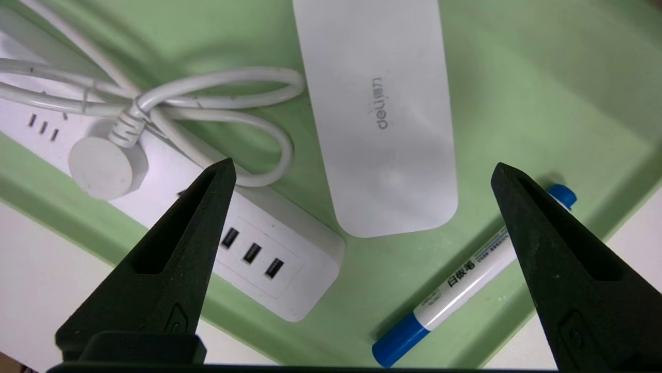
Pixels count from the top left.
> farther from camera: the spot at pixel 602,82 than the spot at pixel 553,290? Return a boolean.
true
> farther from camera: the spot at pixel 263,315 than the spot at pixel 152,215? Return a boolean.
true
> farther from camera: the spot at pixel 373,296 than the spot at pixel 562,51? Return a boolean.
true
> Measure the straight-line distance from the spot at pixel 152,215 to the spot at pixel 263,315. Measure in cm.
10
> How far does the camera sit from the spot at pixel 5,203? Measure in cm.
21
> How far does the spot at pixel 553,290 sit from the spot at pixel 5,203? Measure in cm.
29
